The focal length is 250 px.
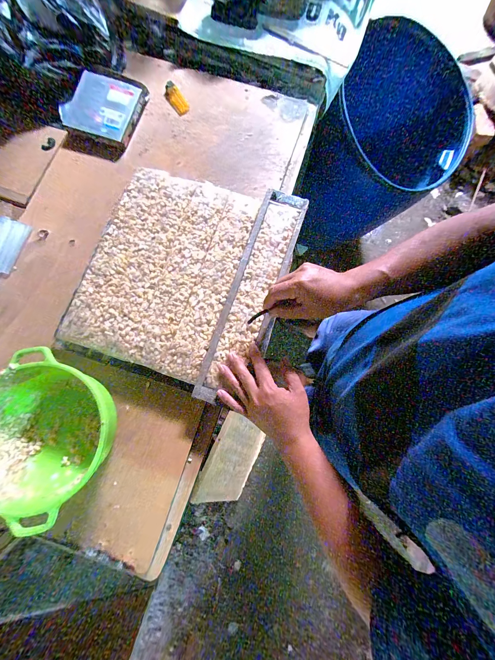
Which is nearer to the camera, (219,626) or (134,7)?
(134,7)

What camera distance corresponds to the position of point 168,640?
117.8cm

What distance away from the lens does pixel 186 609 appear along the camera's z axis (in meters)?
1.21

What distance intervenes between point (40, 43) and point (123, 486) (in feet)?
2.94

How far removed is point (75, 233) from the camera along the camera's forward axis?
1.726ft

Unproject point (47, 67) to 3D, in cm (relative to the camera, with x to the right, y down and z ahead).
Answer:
(-42.6, -55.8, 53.0)

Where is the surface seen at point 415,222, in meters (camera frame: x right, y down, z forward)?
(0.969, -0.619, 1.434)

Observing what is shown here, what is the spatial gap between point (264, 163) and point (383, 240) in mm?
1196

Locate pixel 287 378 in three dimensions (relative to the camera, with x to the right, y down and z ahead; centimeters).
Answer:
(6.4, 7.7, 39.2)

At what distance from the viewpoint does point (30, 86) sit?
1.743ft

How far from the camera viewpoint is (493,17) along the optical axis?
149.7 cm

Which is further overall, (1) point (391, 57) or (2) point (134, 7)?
(1) point (391, 57)

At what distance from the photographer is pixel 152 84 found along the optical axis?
22.86 inches

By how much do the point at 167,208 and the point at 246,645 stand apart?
5.899 feet

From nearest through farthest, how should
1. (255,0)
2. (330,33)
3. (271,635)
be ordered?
(255,0) → (330,33) → (271,635)

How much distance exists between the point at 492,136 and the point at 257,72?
1501mm

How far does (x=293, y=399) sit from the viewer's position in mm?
374

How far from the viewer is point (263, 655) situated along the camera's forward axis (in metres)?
1.10

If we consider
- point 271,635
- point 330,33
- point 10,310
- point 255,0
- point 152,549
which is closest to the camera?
point 152,549

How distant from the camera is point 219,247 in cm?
46.4

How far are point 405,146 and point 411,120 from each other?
0.08 meters

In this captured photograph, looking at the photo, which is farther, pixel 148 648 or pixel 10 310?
pixel 148 648

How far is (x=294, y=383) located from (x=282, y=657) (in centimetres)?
154.0
